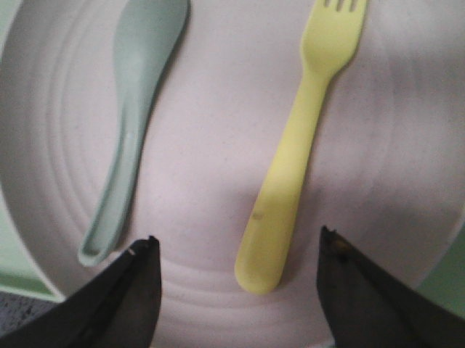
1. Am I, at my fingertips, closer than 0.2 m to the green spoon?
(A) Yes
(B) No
A
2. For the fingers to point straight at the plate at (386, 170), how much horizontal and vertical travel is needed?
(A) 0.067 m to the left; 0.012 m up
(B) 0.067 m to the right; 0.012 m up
B
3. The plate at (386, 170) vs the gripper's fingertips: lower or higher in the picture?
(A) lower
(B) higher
B
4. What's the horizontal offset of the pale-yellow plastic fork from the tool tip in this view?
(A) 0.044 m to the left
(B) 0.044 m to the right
B
